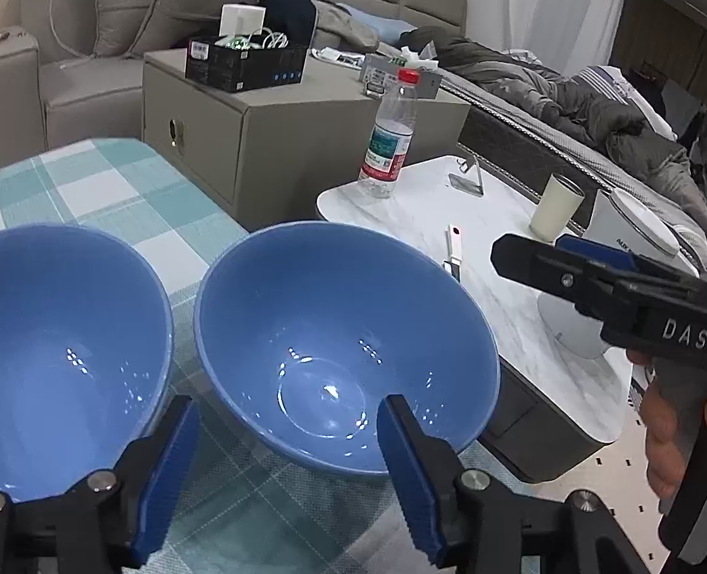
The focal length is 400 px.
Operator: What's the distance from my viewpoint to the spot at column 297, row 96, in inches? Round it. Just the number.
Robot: 23
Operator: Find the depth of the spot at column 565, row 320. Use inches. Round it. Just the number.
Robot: 21
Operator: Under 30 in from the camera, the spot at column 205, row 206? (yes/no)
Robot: Yes
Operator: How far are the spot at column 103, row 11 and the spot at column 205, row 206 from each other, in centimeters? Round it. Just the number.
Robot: 126
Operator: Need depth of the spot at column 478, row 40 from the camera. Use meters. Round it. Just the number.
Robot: 2.73
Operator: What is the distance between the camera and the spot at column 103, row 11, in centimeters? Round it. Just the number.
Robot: 93
